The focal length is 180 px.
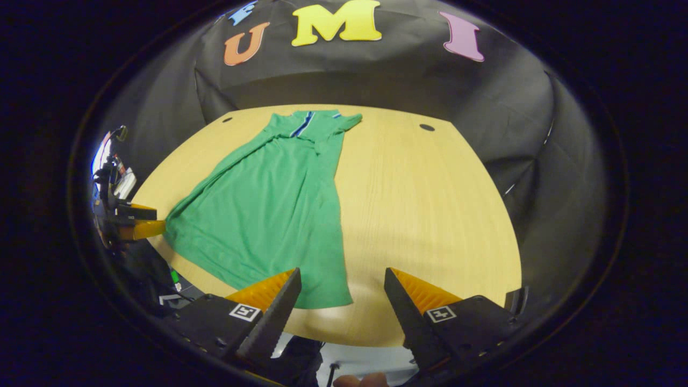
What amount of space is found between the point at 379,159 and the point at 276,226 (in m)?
0.24

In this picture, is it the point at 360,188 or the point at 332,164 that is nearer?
the point at 360,188

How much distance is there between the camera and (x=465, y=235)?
8.40 inches

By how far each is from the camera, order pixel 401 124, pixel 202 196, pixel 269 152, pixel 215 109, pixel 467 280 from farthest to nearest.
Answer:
pixel 215 109
pixel 401 124
pixel 269 152
pixel 202 196
pixel 467 280

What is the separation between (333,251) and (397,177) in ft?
0.62

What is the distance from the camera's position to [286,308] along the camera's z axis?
95mm

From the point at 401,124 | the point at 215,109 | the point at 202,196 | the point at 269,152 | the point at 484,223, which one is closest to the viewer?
the point at 484,223

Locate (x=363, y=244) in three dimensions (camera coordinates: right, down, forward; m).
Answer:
(0.024, 0.068, 0.214)

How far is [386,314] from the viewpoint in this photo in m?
0.15

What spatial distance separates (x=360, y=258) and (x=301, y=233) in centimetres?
8.8

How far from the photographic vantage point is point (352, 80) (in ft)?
1.61

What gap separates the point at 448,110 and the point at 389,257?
65.8 centimetres

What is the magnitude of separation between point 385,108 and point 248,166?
555 mm

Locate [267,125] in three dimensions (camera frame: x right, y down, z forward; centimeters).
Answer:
(-23.5, -25.3, 44.3)

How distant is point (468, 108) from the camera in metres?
0.44

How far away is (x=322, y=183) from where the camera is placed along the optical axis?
0.942 feet

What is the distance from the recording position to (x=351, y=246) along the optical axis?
0.21m

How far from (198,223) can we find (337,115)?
50.0 centimetres

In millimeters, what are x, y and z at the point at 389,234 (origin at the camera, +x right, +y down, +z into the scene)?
(62, 55, 224)

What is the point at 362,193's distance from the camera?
27.5 cm

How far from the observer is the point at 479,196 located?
0.27m

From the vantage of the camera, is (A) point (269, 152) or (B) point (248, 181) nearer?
(B) point (248, 181)

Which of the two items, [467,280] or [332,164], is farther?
[332,164]
